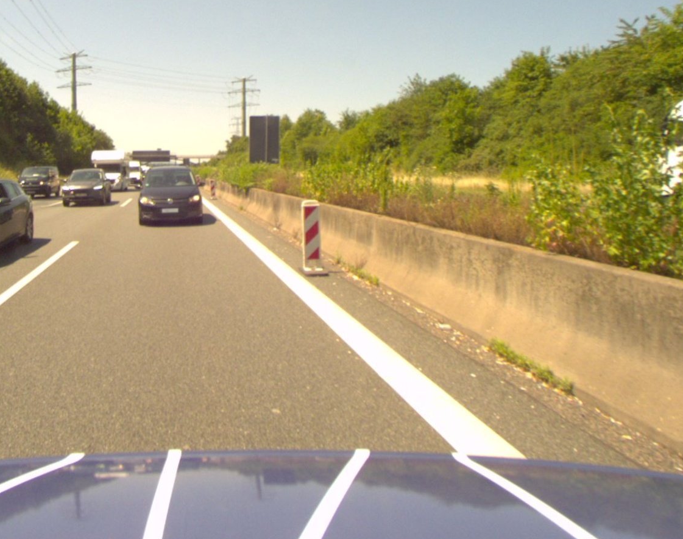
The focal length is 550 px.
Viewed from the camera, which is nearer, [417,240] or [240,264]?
[417,240]

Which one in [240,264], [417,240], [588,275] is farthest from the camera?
[240,264]

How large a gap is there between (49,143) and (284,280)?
238 ft

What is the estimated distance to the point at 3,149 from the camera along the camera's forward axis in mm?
52554

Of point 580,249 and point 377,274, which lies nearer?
point 580,249

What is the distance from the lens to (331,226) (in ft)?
32.0

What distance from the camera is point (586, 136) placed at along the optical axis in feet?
128

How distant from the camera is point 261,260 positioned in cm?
974

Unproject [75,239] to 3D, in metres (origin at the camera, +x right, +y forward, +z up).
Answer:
(-6.24, 12.05, 0.57)

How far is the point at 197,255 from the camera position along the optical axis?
1028 cm

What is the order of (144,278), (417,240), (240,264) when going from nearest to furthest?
(417,240), (144,278), (240,264)

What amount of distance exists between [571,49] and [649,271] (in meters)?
60.9

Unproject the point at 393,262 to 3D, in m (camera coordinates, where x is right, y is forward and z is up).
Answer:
(0.52, 7.24, 0.11)

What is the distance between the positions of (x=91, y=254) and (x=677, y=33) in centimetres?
3770

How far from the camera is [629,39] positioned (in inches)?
1539

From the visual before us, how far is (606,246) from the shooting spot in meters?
4.14

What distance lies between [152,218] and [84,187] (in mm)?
10009

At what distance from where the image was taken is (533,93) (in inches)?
1906

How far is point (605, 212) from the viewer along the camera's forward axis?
13.3 ft

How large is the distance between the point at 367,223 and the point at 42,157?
7266 centimetres

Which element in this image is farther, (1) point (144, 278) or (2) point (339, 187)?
(2) point (339, 187)

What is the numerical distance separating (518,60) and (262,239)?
1719 inches

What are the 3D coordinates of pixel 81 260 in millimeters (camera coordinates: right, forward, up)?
(-4680, 9341, 54)
